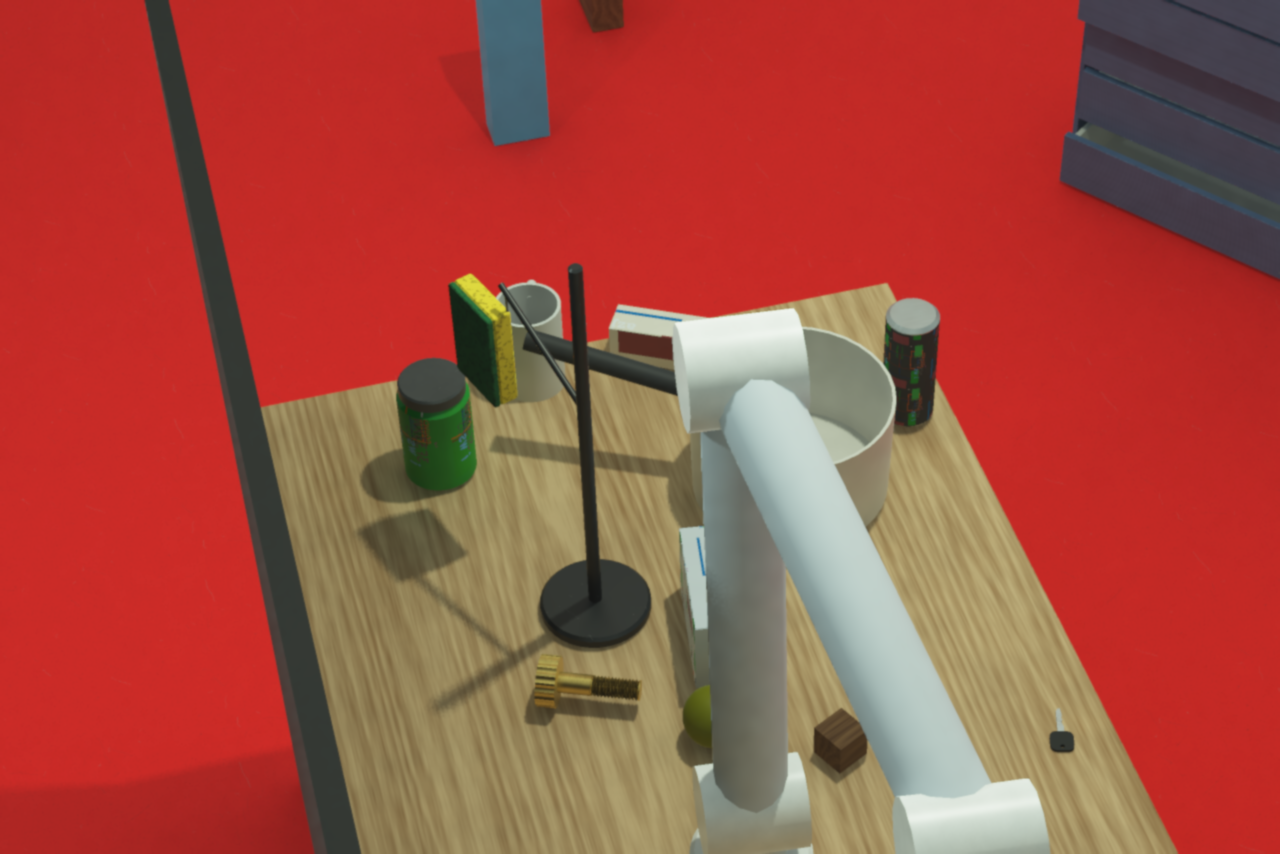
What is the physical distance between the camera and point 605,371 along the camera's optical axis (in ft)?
8.070

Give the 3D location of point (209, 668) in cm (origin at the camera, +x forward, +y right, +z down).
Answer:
(318.1, -54.0, 30.3)

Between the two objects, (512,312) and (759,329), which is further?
(512,312)

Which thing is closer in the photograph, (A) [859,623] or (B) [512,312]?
(A) [859,623]

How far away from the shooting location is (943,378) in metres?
3.520

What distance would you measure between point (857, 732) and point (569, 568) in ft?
1.122

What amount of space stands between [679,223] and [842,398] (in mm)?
1271

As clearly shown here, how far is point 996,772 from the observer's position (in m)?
2.248

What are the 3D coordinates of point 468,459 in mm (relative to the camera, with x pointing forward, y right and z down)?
(2502, -169, 32)

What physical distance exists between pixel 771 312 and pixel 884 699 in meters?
0.307

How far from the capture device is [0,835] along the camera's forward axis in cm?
300.5

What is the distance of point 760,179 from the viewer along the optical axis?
384.4cm

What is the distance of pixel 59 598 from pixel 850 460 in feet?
4.328

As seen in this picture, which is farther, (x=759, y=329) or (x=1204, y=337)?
(x=1204, y=337)

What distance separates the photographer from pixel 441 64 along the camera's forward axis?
4.076m

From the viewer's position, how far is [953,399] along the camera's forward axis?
348.9 centimetres

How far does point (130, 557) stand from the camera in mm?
3321
